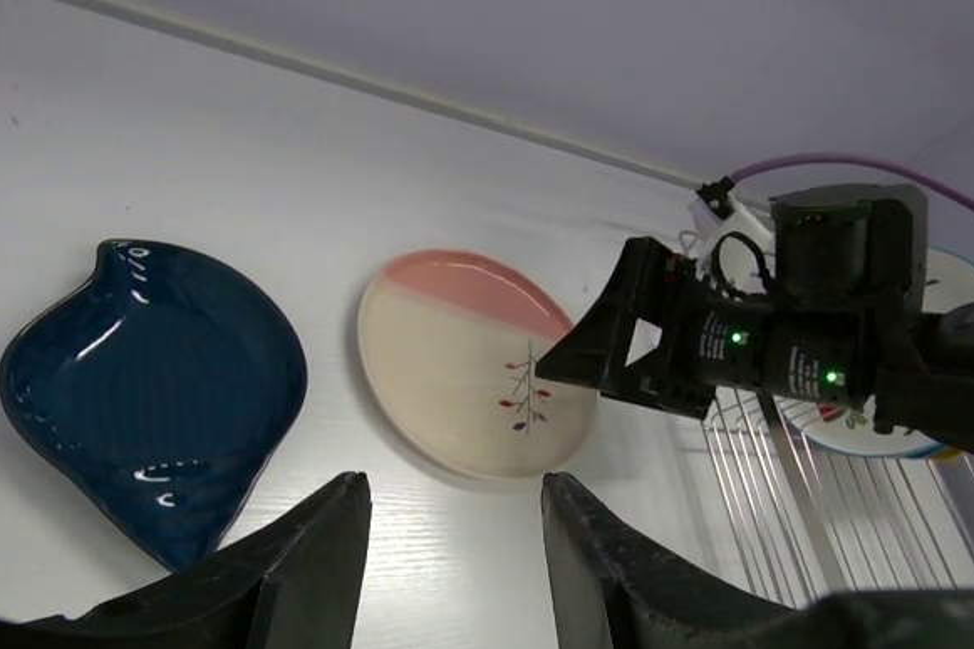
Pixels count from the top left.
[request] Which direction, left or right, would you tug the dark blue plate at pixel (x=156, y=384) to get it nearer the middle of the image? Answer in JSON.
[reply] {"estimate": "right"}
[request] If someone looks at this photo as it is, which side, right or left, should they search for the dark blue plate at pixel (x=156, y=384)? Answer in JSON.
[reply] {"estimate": "left"}
